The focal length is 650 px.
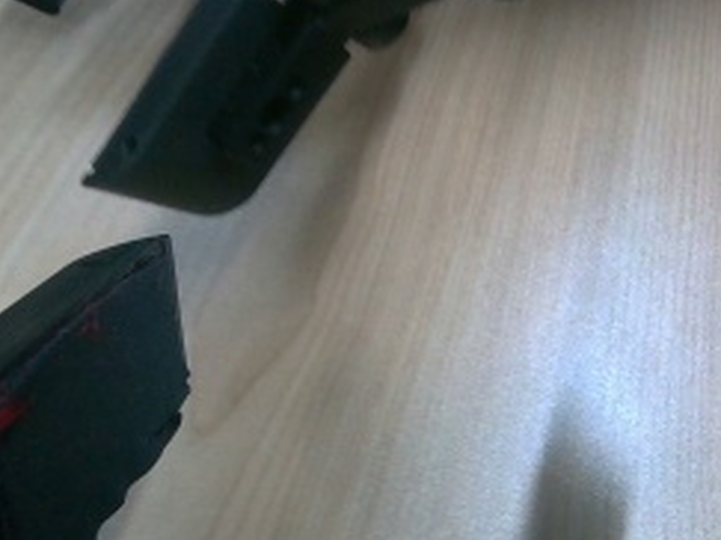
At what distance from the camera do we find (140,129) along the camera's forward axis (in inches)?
3.79

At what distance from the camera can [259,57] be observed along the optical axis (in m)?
0.096

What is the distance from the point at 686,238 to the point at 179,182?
0.119 m

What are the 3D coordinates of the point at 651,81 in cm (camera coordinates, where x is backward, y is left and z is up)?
(-17.3, -8.2, 5.4)

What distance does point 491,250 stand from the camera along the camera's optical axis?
149mm

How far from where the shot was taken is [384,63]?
0.568 feet

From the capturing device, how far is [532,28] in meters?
0.180

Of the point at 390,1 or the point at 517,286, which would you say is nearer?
the point at 390,1

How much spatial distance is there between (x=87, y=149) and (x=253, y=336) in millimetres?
63

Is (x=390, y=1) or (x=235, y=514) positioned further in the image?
(x=235, y=514)

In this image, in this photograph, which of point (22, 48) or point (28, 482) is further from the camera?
point (22, 48)

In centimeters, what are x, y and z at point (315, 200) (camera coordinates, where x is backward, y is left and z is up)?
(-15.4, 1.0, 1.7)

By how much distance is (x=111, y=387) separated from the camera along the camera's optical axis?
78mm

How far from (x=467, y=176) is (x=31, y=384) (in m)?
0.114

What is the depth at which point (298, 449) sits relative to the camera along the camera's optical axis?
12.9 centimetres

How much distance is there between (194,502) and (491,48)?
13.5 centimetres

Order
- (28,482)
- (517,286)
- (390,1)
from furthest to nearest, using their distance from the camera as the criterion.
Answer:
1. (517,286)
2. (390,1)
3. (28,482)

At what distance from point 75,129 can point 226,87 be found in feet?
0.268

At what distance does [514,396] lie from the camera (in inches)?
5.28

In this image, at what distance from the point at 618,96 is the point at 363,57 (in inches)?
2.80

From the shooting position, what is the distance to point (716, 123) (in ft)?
0.547

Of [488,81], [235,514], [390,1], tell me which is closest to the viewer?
[390,1]

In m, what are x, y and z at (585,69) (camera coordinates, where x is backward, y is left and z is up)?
(-0.174, -0.064, 0.057)
